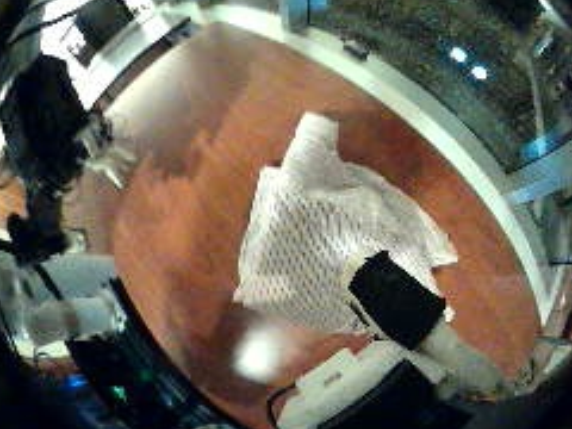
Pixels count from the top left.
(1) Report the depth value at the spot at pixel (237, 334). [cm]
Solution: 24.3 centimetres
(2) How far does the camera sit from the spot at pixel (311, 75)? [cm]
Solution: 29.0 centimetres
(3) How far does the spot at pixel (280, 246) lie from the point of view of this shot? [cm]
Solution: 20.1 centimetres
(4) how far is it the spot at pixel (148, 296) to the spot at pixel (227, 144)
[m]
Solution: 0.314 metres
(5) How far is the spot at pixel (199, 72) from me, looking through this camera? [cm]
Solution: 33.7 centimetres
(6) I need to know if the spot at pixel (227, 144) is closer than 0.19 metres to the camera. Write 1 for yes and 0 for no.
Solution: 0
